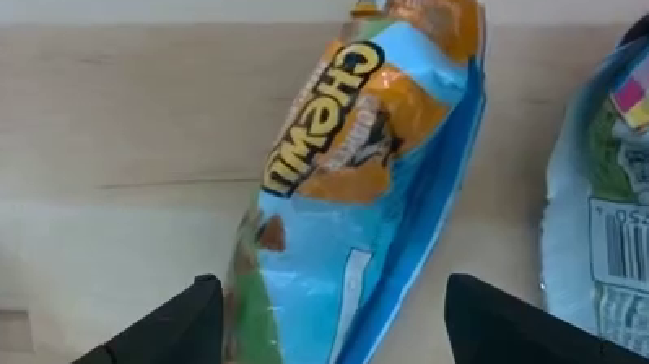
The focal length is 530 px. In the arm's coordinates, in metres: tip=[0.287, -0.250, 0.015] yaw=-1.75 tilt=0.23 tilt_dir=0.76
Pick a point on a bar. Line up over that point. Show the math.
Bar: pixel (348, 216)
Spot straight below the gripper: (347, 299)
Offset right in the image ≈ 0.000 m
Offset up in the image ≈ 0.018 m
Image right, in the arm's axes = (cos(yaw), sin(yaw)) = (cos(-1.75), sin(-1.75)) = (-0.178, -0.984)
Image up, in the arm's axes = (-sin(yaw), cos(yaw)) = (0.984, -0.178)
Move = offset right × image right + offset up × image up = 0.000 × (-0.178, -0.984) + 0.018 × (0.984, -0.178) = (0.018, -0.003) m
Target = tip + move = (0.287, -0.250) + (0.018, -0.003) = (0.305, -0.253) m
Distance to move = √(0.018² + (-0.003)²) = 0.018 m
Lined up already (within 0.02 m)? 0.018 < 0.02, so yes
